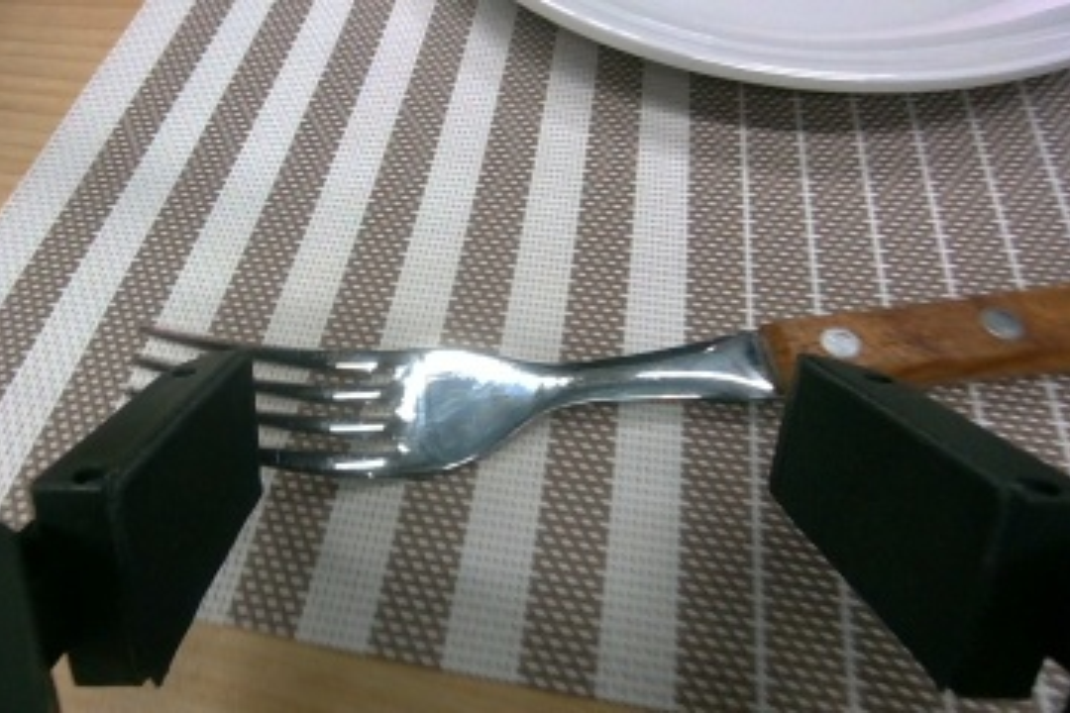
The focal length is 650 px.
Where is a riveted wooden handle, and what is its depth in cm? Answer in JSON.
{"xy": [1009, 334], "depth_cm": 10.6}
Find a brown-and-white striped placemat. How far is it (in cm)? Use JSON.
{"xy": [370, 170], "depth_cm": 14.5}
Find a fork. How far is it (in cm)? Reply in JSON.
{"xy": [426, 405], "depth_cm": 11.4}
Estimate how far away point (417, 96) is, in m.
0.156
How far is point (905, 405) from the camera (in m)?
0.072
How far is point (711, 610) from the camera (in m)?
0.097
